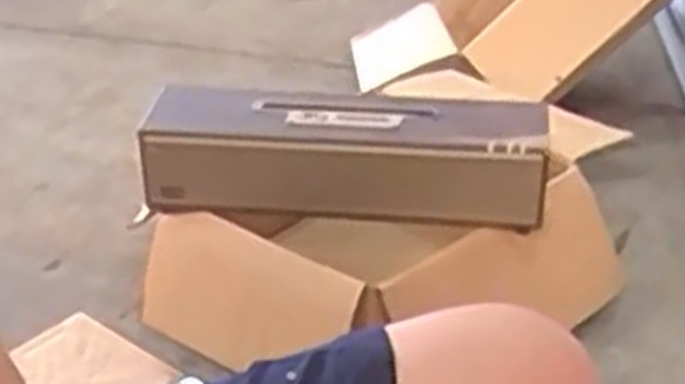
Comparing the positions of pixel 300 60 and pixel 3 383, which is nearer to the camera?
pixel 3 383

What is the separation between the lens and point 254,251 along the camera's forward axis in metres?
1.102

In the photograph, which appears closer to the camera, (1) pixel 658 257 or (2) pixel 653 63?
(1) pixel 658 257

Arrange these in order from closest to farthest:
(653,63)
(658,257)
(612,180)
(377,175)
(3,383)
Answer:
(3,383)
(377,175)
(658,257)
(612,180)
(653,63)

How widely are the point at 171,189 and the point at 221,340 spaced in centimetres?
15.9

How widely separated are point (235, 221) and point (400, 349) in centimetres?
58.9

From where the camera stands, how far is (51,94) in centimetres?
178.8

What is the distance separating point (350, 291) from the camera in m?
1.017

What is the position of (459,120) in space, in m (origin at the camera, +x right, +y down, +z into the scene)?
(0.112, -0.068, 1.103)

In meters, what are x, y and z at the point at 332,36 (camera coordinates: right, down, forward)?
(-0.017, -0.255, 1.913)

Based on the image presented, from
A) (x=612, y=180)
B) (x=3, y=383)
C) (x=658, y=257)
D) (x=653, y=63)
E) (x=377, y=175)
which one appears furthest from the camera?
(x=653, y=63)

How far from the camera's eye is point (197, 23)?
6.849 feet

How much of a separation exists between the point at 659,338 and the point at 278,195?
15.98 inches

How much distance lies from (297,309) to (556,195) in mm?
294

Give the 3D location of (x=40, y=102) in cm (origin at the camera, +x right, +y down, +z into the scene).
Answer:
(-46.3, -13.7, 176.8)

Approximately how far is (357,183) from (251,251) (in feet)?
0.399

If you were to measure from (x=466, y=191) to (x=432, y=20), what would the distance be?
26.41 inches

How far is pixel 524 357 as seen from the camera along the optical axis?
0.562 meters

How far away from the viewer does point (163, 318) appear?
115.5cm

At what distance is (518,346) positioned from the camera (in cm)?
56.8

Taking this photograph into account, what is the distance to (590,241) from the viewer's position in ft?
3.812

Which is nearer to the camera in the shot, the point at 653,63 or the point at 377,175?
the point at 377,175

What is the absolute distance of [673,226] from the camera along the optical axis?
1373 mm
